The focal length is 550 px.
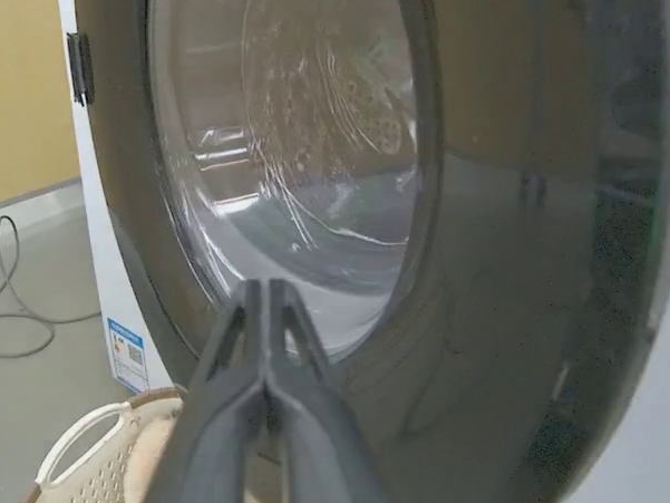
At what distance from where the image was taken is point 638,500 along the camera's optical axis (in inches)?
14.94

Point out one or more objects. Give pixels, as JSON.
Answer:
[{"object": "door", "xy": [303, 115]}]

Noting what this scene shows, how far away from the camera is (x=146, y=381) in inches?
26.34

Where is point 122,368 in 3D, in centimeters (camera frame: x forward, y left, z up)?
(68.7, 28.1, -15.6)

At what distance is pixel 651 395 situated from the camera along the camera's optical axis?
1.139 ft

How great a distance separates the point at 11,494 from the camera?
1.902 ft

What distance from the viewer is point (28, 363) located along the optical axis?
76.3cm

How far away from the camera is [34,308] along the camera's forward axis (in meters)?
0.877

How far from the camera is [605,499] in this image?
1.284 ft

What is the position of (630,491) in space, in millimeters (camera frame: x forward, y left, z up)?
(380, -194, -159)

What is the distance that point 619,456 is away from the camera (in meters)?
0.373
